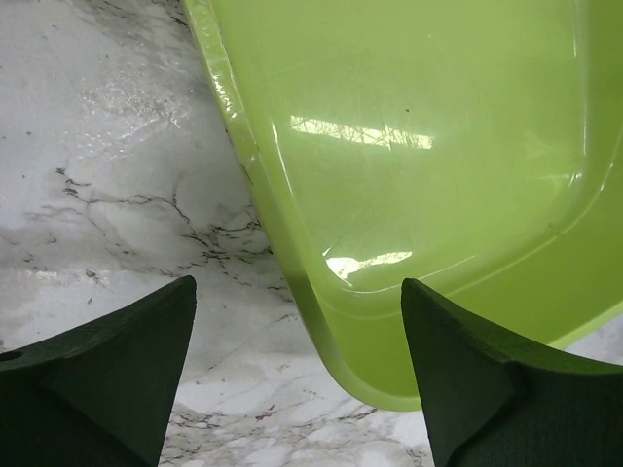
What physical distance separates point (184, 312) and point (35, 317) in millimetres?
113

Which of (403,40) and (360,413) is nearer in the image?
(403,40)

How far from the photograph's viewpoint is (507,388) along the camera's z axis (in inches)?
2.66

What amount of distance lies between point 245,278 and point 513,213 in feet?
0.630

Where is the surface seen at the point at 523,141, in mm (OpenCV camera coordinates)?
(145, -67, 263)

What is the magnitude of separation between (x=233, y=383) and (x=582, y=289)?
0.228 meters

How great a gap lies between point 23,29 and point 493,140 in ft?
0.869

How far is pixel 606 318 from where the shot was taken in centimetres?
22.8

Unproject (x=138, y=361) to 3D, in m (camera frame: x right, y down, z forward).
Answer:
(-0.046, 0.033, 0.100)

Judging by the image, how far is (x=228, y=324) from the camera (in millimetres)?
227

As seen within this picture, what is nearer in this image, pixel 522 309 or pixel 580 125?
pixel 522 309

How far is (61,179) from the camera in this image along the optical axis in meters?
0.184

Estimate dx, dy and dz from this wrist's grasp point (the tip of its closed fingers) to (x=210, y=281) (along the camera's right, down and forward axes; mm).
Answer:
(-53, 6, 69)

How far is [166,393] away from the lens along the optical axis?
0.119 m

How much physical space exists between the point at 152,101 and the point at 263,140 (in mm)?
59

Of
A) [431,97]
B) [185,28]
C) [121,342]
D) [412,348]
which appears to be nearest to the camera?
[121,342]

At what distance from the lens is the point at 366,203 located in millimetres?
238

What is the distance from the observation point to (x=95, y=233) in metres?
0.193

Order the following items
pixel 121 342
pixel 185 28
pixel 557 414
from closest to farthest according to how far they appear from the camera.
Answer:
1. pixel 557 414
2. pixel 121 342
3. pixel 185 28

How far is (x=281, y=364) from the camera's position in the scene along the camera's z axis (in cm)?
24.5

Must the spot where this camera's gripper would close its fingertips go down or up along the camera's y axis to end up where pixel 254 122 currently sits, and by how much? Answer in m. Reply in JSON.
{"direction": "up", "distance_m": 0.082}

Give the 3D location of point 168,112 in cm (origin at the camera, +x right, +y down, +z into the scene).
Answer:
(-7.4, -6.4, 19.2)

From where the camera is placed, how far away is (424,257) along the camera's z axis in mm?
257

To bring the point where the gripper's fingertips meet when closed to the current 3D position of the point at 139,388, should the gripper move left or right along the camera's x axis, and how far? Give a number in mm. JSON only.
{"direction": "left", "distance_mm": 40}

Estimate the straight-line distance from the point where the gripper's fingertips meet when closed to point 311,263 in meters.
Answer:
0.086

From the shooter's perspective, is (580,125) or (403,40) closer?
(403,40)

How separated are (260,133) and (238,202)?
0.040 metres
